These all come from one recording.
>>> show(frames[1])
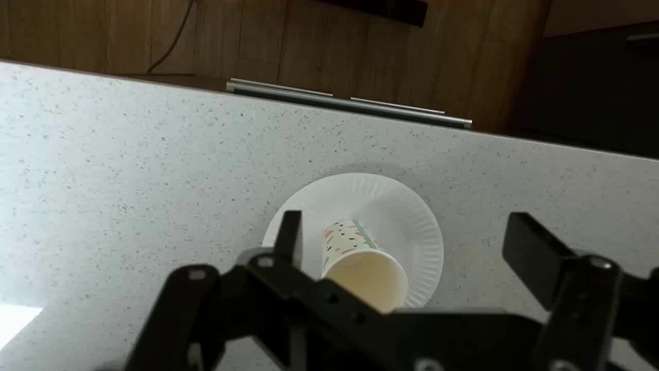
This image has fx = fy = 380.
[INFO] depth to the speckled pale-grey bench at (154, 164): 16 in
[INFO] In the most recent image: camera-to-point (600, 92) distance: 40 in
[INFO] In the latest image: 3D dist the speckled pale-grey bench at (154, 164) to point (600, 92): 44 in
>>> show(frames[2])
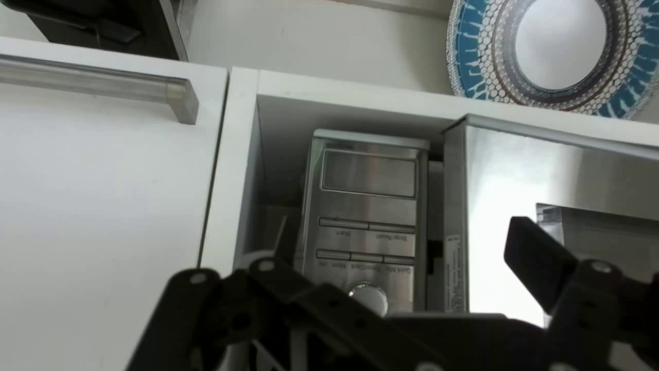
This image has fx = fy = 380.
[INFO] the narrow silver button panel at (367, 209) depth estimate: 10 in
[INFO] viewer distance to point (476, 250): 8 in
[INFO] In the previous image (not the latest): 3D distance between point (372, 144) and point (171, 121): 9 in
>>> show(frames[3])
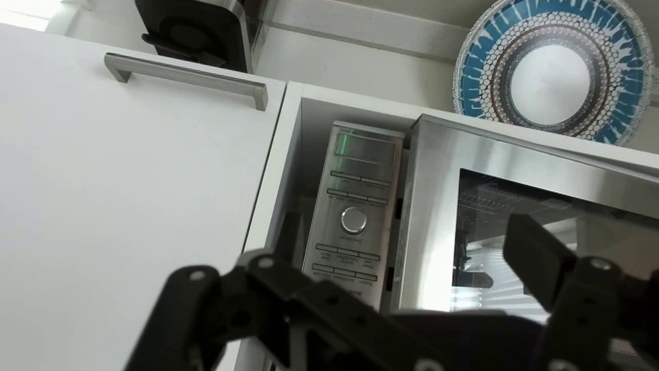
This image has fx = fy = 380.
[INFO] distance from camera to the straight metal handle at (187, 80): 16 in
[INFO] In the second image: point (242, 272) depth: 5 in
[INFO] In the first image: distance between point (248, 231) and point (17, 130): 10 in
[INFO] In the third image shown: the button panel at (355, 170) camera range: 16 in
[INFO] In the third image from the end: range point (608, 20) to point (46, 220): 52 in
